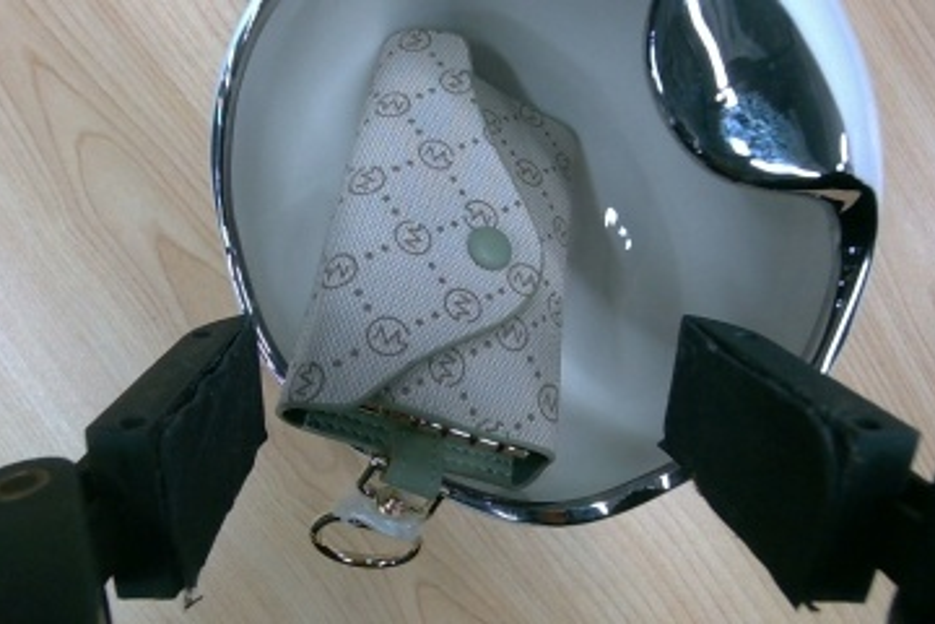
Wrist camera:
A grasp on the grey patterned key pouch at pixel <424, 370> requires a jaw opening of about 5.9cm.
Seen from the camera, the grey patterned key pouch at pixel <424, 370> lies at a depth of 11.8cm.
